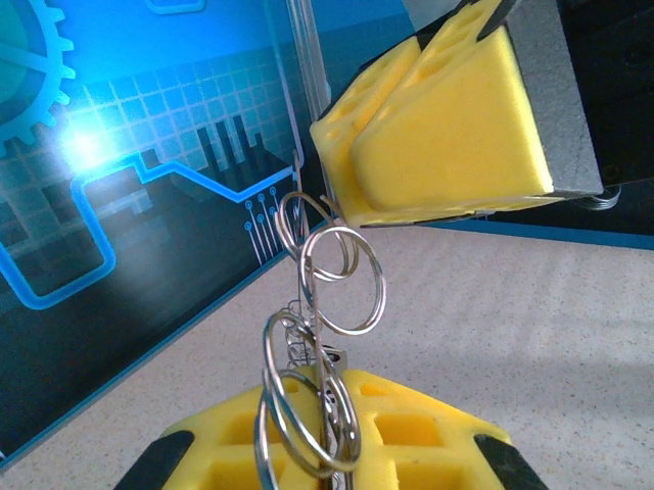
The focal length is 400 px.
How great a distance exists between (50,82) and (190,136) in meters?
0.214

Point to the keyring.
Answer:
[308,306]

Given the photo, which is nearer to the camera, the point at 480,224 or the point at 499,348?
the point at 499,348

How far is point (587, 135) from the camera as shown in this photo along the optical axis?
0.095m

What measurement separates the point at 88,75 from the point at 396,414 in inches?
25.54

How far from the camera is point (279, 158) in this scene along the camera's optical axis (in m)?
0.858

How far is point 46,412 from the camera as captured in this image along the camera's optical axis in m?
0.556

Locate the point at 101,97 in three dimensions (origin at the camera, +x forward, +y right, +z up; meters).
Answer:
(0.567, -0.324, 0.212)

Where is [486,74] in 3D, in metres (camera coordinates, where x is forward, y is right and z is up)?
(0.074, 0.030, 0.032)

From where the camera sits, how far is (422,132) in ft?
0.254

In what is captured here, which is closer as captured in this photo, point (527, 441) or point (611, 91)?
point (611, 91)

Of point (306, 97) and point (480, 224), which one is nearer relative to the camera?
point (480, 224)

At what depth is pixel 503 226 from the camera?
0.774m

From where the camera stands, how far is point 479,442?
0.199 ft

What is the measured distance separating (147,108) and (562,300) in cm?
68.2

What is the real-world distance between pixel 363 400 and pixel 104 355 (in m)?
0.659

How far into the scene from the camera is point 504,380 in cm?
45.7

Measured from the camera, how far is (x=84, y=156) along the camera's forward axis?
0.559 m
